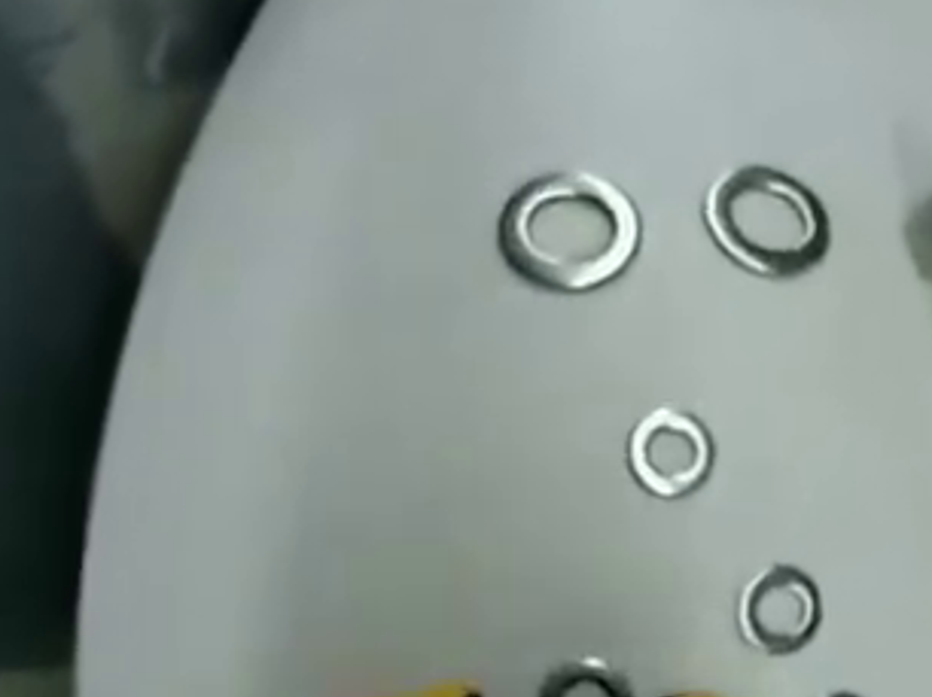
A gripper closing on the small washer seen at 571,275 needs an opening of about 35 mm.
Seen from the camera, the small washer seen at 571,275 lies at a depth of 155 mm.
